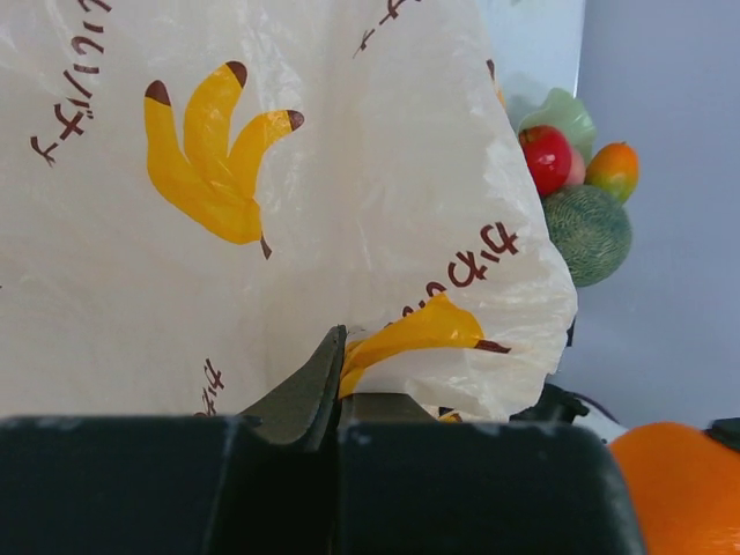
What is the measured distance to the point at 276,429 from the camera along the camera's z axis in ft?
0.23

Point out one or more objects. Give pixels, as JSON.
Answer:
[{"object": "film", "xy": [290, 174]}]

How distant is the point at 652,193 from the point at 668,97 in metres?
0.14

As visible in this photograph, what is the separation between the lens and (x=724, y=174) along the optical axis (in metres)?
0.62

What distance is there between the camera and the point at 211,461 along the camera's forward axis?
1.24 inches

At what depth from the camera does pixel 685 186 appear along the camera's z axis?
661 millimetres

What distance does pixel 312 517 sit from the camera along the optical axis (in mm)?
61

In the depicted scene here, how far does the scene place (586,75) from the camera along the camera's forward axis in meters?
0.71

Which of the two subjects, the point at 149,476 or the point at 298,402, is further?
the point at 298,402

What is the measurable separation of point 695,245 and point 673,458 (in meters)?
0.62

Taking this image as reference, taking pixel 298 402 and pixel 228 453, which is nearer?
pixel 228 453

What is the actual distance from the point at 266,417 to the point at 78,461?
0.151 feet

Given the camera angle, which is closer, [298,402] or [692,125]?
[298,402]

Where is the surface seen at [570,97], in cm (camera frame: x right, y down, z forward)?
(25.5, -23.3, 56.7)

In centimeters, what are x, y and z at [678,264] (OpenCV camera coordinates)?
(48.0, -2.9, 69.5)

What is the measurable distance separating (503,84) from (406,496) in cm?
59.2

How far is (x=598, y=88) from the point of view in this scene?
0.70 meters

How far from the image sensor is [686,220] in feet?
2.20
